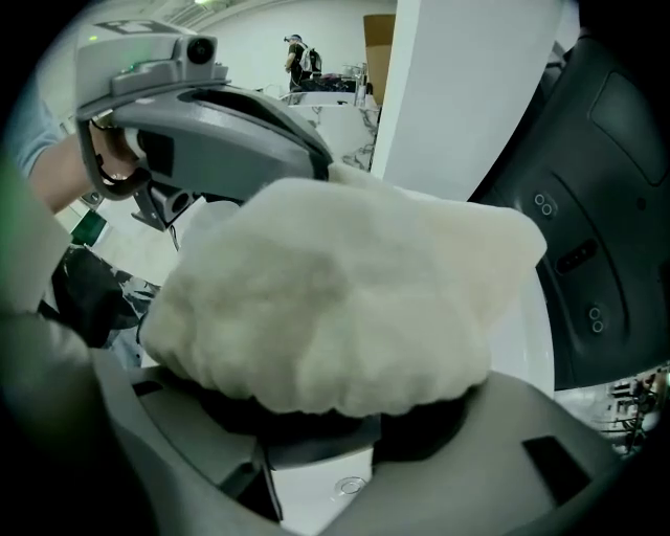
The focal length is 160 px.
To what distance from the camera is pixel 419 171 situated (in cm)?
28.6

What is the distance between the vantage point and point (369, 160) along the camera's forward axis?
0.558 m

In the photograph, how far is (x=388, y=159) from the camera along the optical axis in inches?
10.88

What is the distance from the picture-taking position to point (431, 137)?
217 mm

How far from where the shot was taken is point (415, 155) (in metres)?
0.257

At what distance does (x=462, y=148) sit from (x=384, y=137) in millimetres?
169

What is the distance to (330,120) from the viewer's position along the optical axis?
43.2cm

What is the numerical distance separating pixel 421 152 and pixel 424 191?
102 millimetres

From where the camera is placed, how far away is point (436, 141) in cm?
22.1

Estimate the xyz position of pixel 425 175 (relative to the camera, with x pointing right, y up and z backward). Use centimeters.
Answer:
(20.0, 20.1, -29.2)

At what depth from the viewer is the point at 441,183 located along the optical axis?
30.1 centimetres

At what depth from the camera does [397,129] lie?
0.218m

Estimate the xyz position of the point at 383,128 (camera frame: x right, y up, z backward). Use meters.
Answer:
(0.118, 0.332, -0.299)

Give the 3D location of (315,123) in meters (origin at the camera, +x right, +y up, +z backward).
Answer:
(-0.066, 0.505, -0.441)
